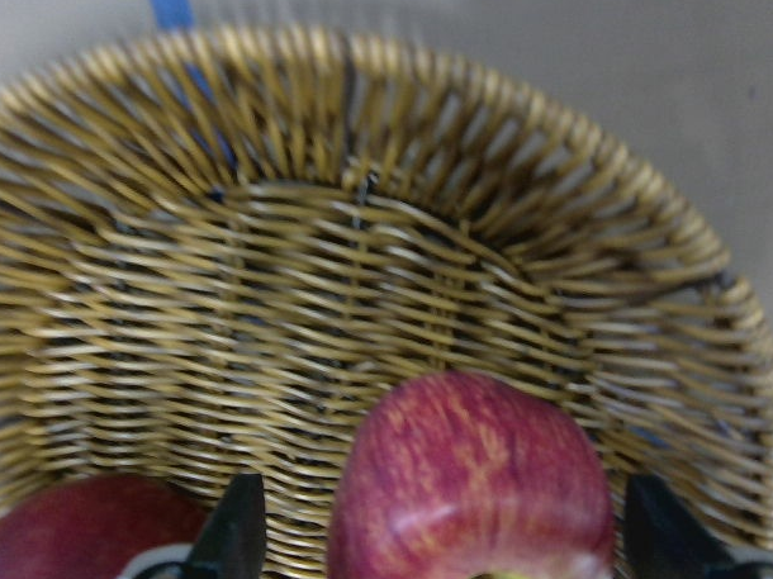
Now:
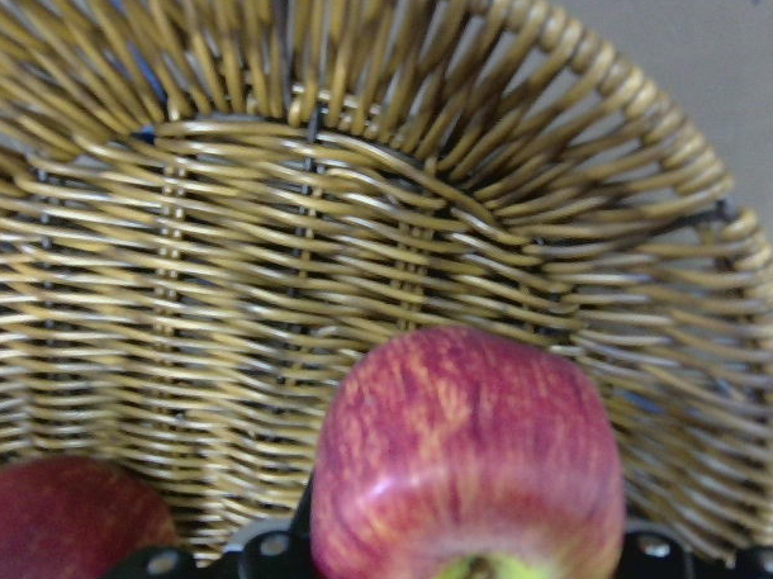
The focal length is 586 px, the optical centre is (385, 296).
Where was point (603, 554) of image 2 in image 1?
moved
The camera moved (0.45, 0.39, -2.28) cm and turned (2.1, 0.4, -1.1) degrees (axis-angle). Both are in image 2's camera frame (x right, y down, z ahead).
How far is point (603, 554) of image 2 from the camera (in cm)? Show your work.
Match in image 1: it moved, so can't triangulate
Depth ≈ 10.2 cm
